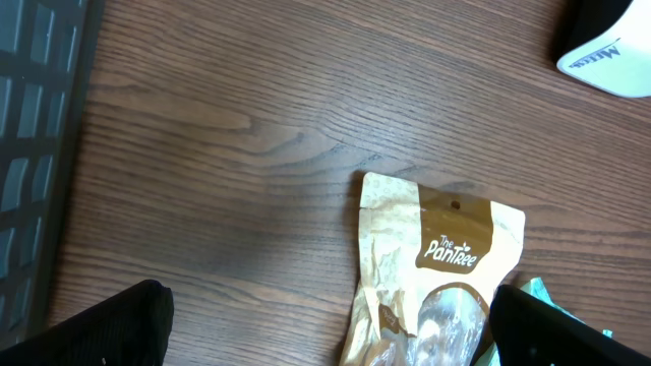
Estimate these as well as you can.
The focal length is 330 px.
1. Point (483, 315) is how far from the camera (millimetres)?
Roughly 271 millimetres from the viewpoint.
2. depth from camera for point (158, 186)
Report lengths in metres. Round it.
The depth is 0.24 metres.
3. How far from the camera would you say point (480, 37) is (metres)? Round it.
Roughly 0.26 metres from the viewpoint.
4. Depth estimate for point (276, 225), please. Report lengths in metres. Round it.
About 0.25 metres.
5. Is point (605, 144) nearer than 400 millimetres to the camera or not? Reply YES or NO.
YES
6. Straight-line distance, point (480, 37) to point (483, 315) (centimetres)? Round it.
Straight line: 23 centimetres.
